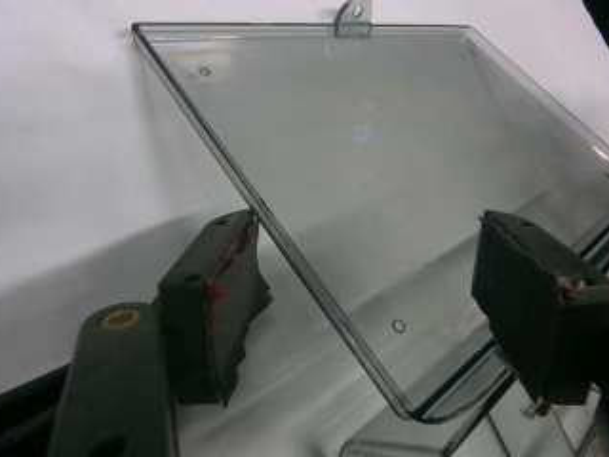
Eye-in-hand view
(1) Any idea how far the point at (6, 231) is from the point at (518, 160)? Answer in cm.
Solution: 21.5 centimeters
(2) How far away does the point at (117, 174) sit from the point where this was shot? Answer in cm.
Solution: 10.7 centimeters
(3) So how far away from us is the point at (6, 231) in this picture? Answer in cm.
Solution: 9.2 centimeters
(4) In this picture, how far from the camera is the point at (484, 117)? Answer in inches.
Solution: 8.2 inches
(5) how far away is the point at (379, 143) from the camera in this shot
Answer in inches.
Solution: 6.3 inches
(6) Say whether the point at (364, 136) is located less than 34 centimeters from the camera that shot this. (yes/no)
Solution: yes
